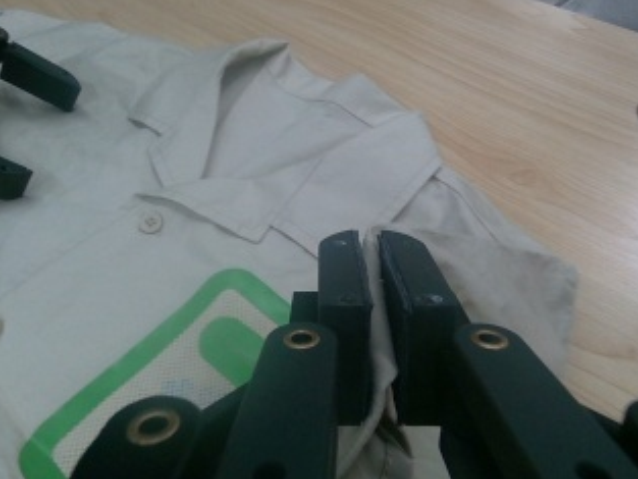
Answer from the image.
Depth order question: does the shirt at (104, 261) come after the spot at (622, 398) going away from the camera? yes
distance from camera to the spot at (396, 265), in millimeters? 90 mm
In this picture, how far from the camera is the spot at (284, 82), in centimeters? 27.6 cm
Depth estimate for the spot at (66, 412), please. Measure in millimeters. 157 mm
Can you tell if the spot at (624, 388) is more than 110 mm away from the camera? yes
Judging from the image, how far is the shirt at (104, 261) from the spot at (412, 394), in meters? 0.160 m
